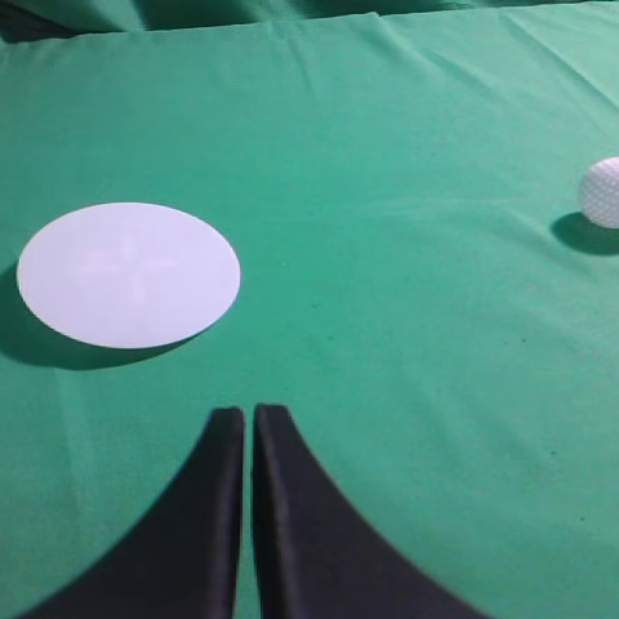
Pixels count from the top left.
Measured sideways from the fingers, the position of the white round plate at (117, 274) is 7.1 cm left.
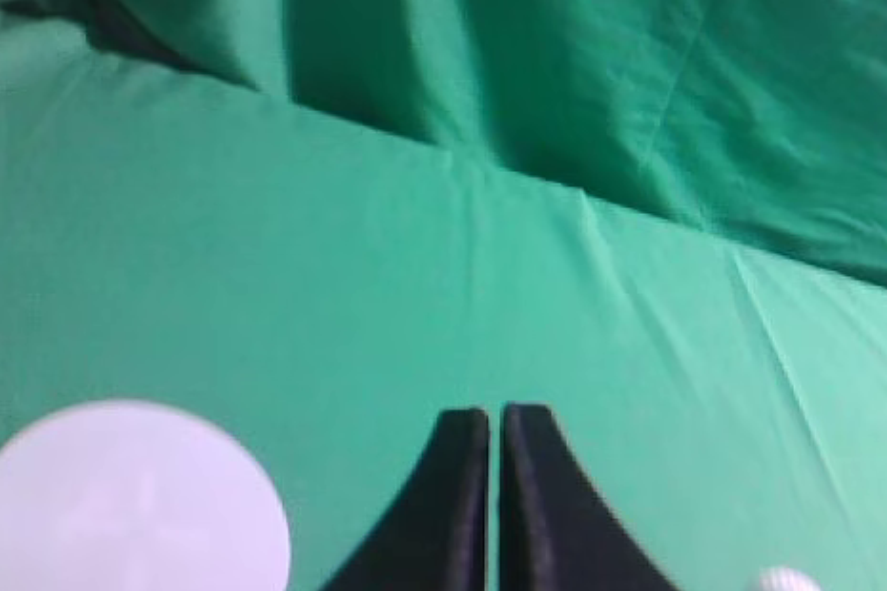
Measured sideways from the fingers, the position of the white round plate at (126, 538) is 13.9 cm left.
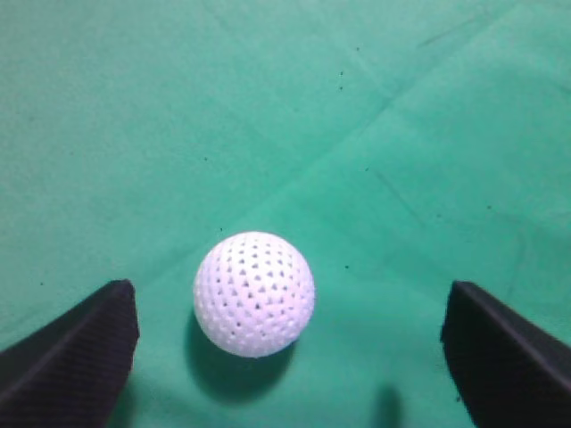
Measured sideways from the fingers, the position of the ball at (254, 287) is 1.2 cm left.
